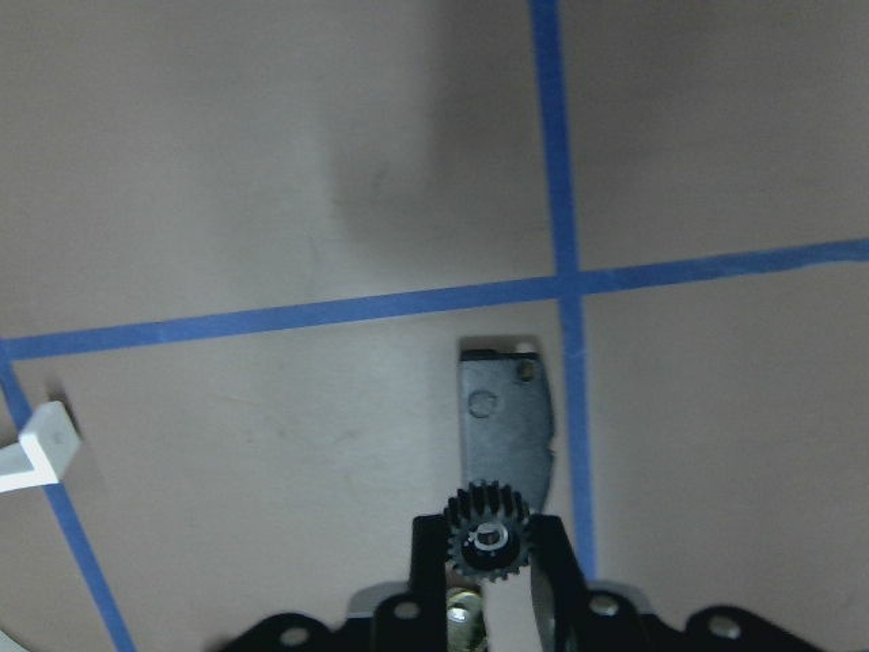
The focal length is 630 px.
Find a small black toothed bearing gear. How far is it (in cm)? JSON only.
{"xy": [486, 516], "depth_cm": 15.2}
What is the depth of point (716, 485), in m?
0.30
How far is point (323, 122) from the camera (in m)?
0.23
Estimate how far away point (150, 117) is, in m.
0.23
